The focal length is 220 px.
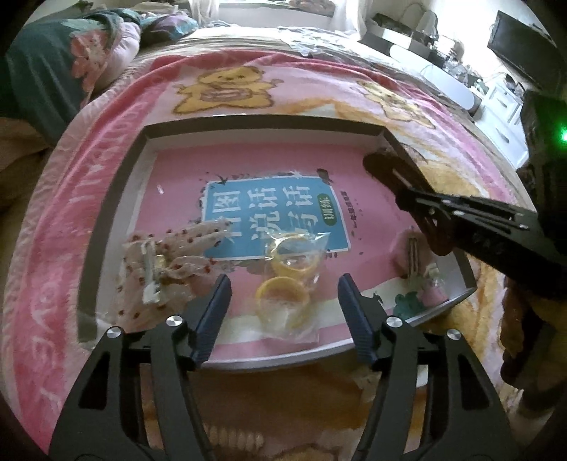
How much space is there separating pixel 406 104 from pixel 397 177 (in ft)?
1.43

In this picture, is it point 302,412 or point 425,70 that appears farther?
point 425,70

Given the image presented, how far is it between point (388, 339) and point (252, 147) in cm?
22.4

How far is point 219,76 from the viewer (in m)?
0.35

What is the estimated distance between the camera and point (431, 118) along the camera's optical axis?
414 millimetres

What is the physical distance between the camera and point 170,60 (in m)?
0.36

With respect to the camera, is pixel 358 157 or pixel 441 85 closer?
pixel 358 157

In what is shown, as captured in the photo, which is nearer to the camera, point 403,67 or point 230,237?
point 230,237

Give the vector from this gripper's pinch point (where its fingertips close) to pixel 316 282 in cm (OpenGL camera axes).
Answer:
(2.5, -0.7, -2.6)

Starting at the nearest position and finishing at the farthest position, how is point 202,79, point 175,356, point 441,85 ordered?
point 175,356, point 202,79, point 441,85

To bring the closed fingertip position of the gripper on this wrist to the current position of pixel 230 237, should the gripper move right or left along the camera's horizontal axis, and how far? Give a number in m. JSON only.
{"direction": "left", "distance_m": 0.041}

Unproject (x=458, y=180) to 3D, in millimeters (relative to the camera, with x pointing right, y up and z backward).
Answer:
(298, 77, -278)

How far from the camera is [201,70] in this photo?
37.2cm

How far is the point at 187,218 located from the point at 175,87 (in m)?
0.32

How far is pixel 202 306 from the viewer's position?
8.5cm

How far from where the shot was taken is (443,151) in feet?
1.06

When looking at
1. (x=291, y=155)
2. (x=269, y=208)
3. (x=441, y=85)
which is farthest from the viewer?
(x=441, y=85)

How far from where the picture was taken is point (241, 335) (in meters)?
0.12

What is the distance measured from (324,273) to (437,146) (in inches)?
14.65

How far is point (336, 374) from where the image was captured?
4.77 inches

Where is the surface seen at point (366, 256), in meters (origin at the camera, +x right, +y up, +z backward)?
(0.071, -0.026, -0.174)

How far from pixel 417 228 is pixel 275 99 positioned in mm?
287

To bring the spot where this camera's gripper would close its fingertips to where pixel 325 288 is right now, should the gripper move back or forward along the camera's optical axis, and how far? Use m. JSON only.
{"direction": "forward", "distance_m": 0.026}

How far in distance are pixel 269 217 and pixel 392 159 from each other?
4.46 inches

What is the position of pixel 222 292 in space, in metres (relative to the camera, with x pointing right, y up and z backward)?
(-0.030, -0.032, -0.100)

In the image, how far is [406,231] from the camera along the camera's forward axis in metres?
0.16

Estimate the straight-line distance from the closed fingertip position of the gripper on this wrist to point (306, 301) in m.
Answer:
0.02
